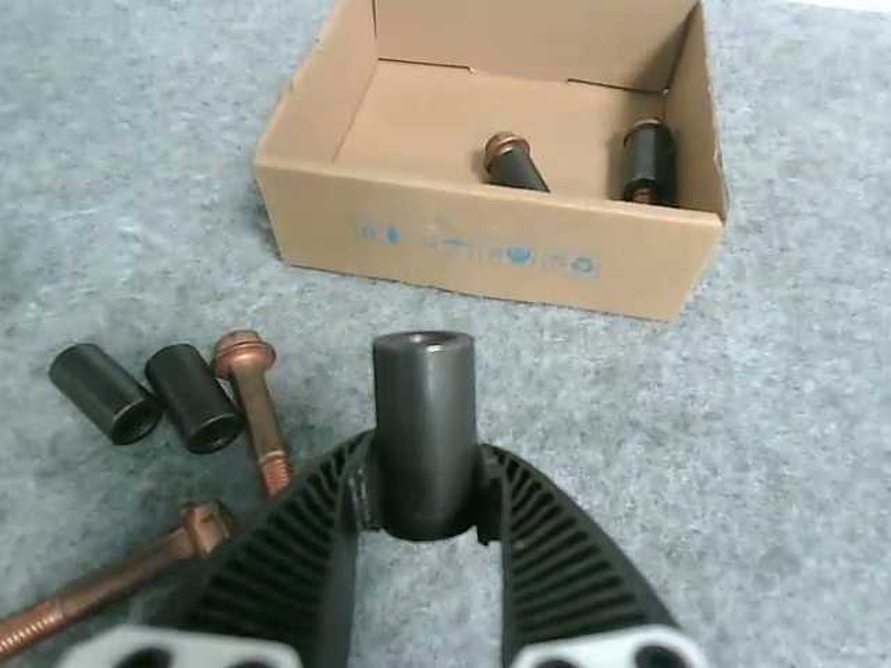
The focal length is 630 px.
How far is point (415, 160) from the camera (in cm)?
28.0
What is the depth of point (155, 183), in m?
0.269
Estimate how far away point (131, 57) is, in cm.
32.6
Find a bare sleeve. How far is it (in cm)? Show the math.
Location: (425, 418)
Edge pixels: (426, 331), (426, 540)
Apparent span = 540 − 331 = 209 px
Physical span ≈ 3.8 cm
Depth = focal length × physical span ÷ apparent span = 630 × 3.8 ÷ 209 = 11.5 cm
